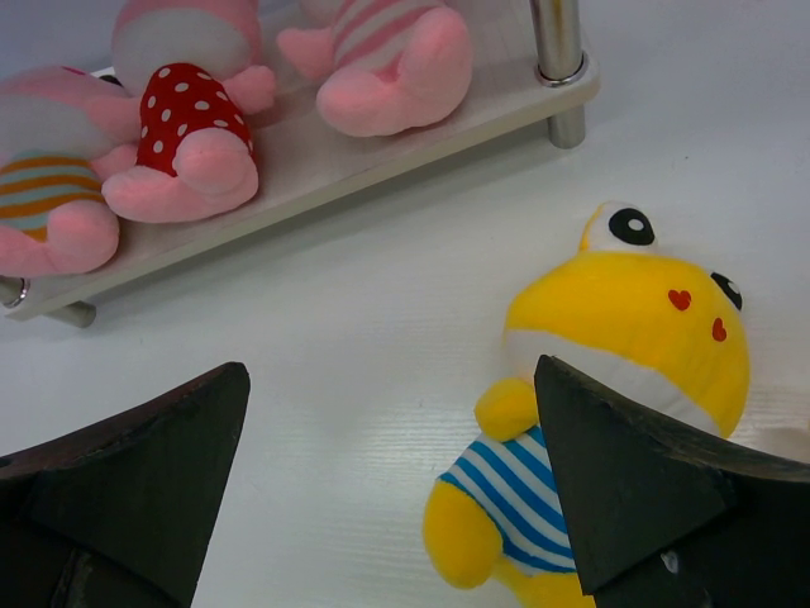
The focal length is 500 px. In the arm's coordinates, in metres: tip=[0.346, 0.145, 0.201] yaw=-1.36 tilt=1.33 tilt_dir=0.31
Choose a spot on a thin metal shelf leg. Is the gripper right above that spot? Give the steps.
Thin metal shelf leg: at (554, 18)
Where the gripper would land: (480, 436)
Offset right in the image ≈ 0.067 m
Offset up in the image ≈ 0.202 m
Image right, in the arm's axes = (cos(yaw), sin(yaw)) = (cos(-1.36), sin(-1.36)) = (0.209, -0.978)
Image up, in the arm's axes = (-sin(yaw), cos(yaw)) = (0.978, 0.209)
Move = offset right × image right + offset up × image up = 0.067 × (0.209, -0.978) + 0.202 × (0.978, 0.209) = (0.212, -0.023) m
Target = tip + move = (0.346, 0.145) + (0.212, -0.023) = (0.558, 0.122) m
Length of the move = √(0.212² + (-0.023)²) = 0.213 m
Lined up (within 0.02 m)? 0.213 ≥ 0.02, so no
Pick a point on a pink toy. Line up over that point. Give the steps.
Pink toy: at (392, 60)
Where the gripper would land: (480, 436)
Offset right in the image ≈ -0.017 m
Offset up in the image ≈ 0.187 m
Image right, in the arm's axes = (cos(yaw), sin(yaw)) = (cos(-1.36), sin(-1.36)) = (0.209, -0.978)
Image up, in the arm's axes = (-sin(yaw), cos(yaw)) = (0.978, 0.209)
Move = offset right × image right + offset up × image up = -0.017 × (0.209, -0.978) + 0.187 × (0.978, 0.209) = (0.179, 0.056) m
Target = tip + move = (0.346, 0.145) + (0.179, 0.056) = (0.525, 0.201) m
Length of the move = √(0.179² + 0.056²) = 0.188 m
Already lined up (within 0.02 m)? 0.188 ≥ 0.02, so no
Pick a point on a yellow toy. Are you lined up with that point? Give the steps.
Yellow toy: at (646, 322)
Where the gripper would land: (480, 436)
Offset right in the image ≈ 0.080 m
Offset up in the image ≈ 0.036 m
Image right, in the arm's axes = (cos(yaw), sin(yaw)) = (cos(-1.36), sin(-1.36)) = (0.209, -0.978)
Image up, in the arm's axes = (-sin(yaw), cos(yaw)) = (0.978, 0.209)
Move = offset right × image right + offset up × image up = 0.080 × (0.209, -0.978) + 0.036 × (0.978, 0.209) = (0.052, -0.071) m
Target = tip + move = (0.346, 0.145) + (0.052, -0.071) = (0.398, 0.074) m
Length of the move = √(0.052² + (-0.071)²) = 0.088 m
Lined up (within 0.02 m)? 0.088 ≥ 0.02, so no
